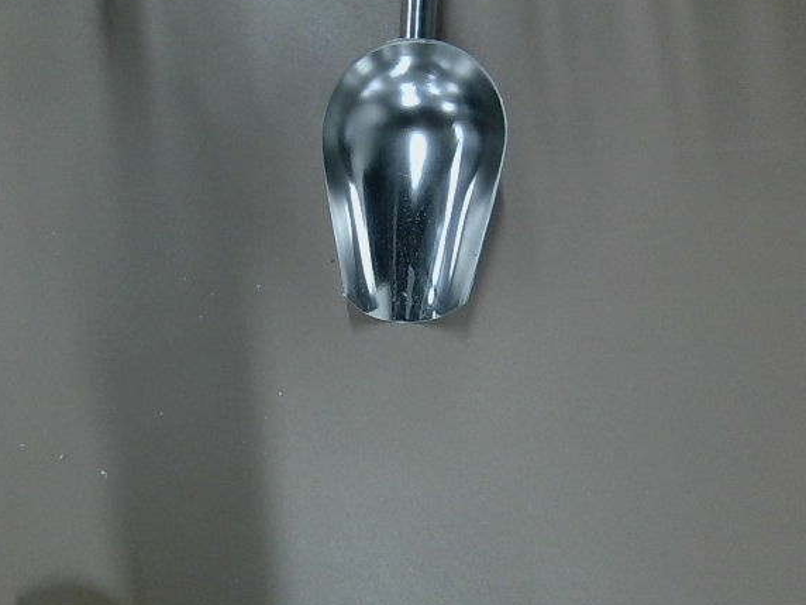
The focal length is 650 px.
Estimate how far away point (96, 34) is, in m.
0.381
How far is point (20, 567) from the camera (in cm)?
38.2
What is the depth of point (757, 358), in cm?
36.9
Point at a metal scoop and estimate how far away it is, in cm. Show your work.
Position in the image: (413, 174)
Edge pixels: (323, 156), (503, 156)
Size in pixels = 503 − 323 = 180 px
Actual size ≈ 9.4 cm
Distance from the camera = focal length × actual size / size in pixels = 650 × 9.4 / 180 = 33.9 cm
